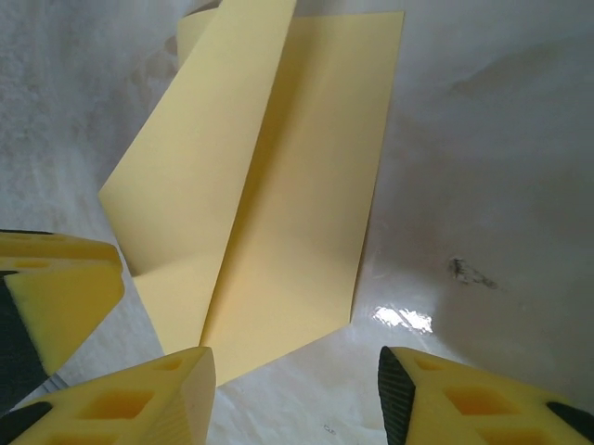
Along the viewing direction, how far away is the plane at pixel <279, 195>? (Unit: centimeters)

12.9 cm

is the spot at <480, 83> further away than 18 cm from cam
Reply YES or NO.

NO

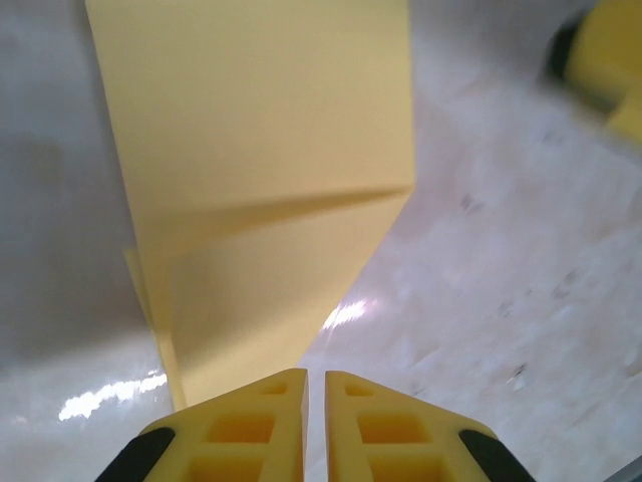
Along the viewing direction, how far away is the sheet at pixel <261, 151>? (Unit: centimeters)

12.4 cm

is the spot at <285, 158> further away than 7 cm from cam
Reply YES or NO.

YES

